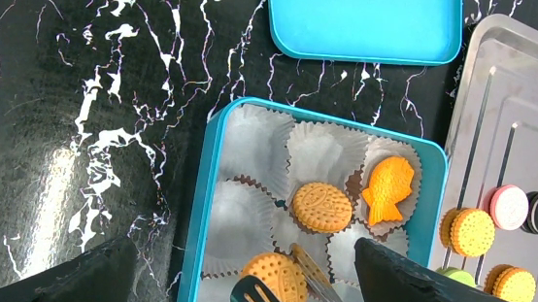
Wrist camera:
**From the camera's view, which side of the orange cookie @ <322, 208> faces away from the pink cookie @ <508, 203>, left or right, so a sideways reach there won't hit the pink cookie @ <508, 203>?**
left

**Would shifting the pink cookie @ <508, 203> to the left, in the camera's view, reduce its clearance from the orange cookie @ <322, 208>?**
yes

